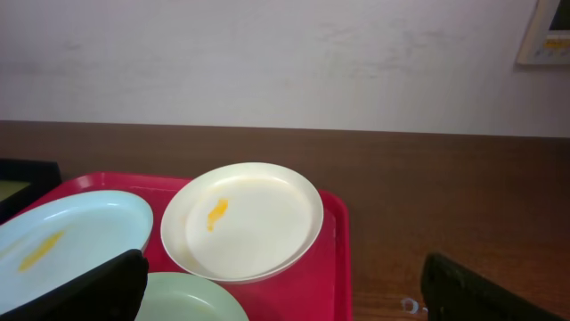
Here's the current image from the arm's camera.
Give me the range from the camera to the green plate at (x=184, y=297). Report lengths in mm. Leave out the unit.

267

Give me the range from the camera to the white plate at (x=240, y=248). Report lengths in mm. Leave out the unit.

324

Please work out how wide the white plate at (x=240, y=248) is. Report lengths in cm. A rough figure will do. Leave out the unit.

19

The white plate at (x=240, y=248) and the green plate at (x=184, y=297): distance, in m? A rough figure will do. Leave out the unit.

0.08

